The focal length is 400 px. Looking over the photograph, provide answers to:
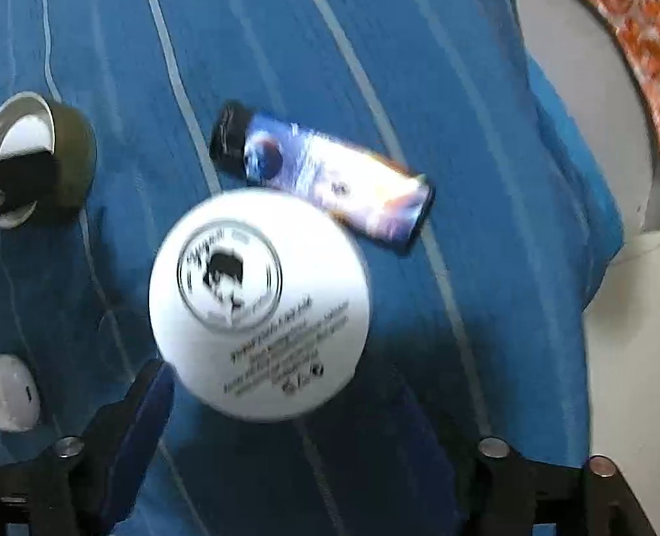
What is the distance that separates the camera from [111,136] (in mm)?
150

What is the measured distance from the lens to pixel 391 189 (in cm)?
12.8

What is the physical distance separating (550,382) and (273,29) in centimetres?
17.2

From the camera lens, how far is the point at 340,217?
0.430 ft

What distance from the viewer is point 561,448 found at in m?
0.131

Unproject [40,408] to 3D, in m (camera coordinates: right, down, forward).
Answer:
(-0.153, 0.078, 0.164)

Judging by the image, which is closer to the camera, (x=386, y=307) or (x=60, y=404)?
(x=386, y=307)

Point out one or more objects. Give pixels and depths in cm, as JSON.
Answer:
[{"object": "white cream jar", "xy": [259, 305], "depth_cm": 10.8}]

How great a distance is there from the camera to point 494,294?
133 mm

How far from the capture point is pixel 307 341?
0.107 meters

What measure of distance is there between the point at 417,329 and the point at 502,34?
12.5 cm

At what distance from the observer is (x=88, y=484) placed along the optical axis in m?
0.059

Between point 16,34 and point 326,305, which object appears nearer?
point 326,305

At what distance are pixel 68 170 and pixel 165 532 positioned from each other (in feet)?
0.585

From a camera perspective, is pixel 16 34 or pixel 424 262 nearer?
pixel 424 262

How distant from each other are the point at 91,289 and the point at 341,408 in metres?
0.119

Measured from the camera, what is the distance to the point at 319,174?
0.131m

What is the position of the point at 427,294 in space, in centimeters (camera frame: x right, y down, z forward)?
(3.4, 0.9, 13.6)
